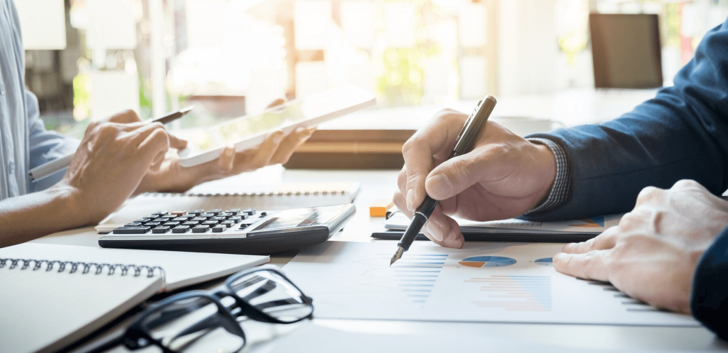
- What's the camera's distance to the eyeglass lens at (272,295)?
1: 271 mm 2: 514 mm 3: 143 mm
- 2
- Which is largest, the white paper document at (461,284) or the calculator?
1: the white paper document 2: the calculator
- 1
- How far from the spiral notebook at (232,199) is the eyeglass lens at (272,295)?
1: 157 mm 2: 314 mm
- 2
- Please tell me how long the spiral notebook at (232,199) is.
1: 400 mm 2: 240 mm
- 2
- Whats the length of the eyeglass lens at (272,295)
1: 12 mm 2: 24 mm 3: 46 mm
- 3
